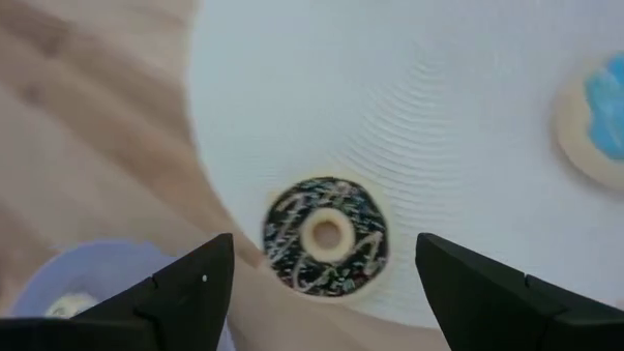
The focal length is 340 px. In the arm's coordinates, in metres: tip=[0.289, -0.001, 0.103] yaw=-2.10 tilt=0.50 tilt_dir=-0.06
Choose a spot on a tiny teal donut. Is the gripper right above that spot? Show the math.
Tiny teal donut: pixel (604, 83)
Going straight down, the gripper lands at: (350, 235)
Error right in the picture ≈ 0.131 m
Error up in the picture ≈ 0.079 m
Picture right, in the arm's axes = (cos(yaw), sin(yaw)) = (cos(-2.10), sin(-2.10)) = (-0.505, -0.863)
Picture up, in the arm's axes = (-sin(yaw), cos(yaw)) = (0.863, -0.505)
Move = error right × picture right + error up × picture up = 0.131 × (-0.505, -0.863) + 0.079 × (0.863, -0.505) = (0.002, -0.153) m
New position = tip + move = (0.289, -0.001) + (0.002, -0.153) = (0.291, -0.154) m
Length of the move = √(0.002² + (-0.153)²) = 0.153 m
Lined up (within 0.02 m)? 0.153 ≥ 0.02, so no
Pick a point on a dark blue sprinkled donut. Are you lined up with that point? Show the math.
Dark blue sprinkled donut: pixel (326, 280)
Going straight down, the gripper lands at: (350, 235)
Error right in the picture ≈ -0.014 m
Error up in the picture ≈ -0.026 m
Picture right, in the arm's axes = (cos(yaw), sin(yaw)) = (cos(-2.10), sin(-2.10)) = (-0.505, -0.863)
Picture up, in the arm's axes = (-sin(yaw), cos(yaw)) = (0.863, -0.505)
Move = error right × picture right + error up × picture up = -0.014 × (-0.505, -0.863) + (-0.026) × (0.863, -0.505) = (-0.015, 0.025) m
New position = tip + move = (0.289, -0.001) + (-0.015, 0.025) = (0.274, 0.024) m
Length of the move = √((-0.015)² + 0.025²) = 0.029 m
Lined up (within 0.02 m)? 0.029 ≥ 0.02, so no
